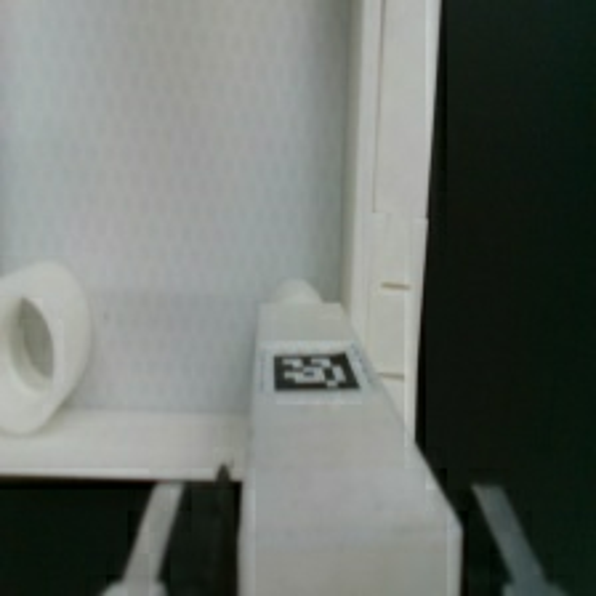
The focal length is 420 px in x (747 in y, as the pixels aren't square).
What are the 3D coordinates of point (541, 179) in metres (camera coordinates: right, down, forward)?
(0.109, -0.029, 0.193)

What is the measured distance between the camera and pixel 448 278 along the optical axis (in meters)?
0.19

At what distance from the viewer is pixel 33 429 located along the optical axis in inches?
6.27

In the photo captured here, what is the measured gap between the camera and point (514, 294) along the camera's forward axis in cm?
19.7

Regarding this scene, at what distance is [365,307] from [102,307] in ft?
0.36

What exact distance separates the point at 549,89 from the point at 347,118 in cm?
9.3

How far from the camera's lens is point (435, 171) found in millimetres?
188

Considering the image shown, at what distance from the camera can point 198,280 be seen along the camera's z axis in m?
0.18

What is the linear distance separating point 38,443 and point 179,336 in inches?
2.22

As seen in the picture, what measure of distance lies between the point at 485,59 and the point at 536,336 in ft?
0.25

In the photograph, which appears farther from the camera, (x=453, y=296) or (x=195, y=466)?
(x=453, y=296)

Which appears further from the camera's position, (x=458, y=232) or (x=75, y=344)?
(x=458, y=232)

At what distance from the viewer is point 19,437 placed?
16.0 centimetres

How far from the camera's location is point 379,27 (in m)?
0.15

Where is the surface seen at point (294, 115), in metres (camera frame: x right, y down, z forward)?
(-0.004, -0.043, 0.179)

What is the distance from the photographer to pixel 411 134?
15.6 centimetres

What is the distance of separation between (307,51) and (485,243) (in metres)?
0.10

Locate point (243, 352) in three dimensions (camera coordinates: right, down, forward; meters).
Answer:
(-0.026, 0.015, 0.187)

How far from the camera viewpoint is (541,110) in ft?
0.62

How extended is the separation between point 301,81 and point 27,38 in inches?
4.29
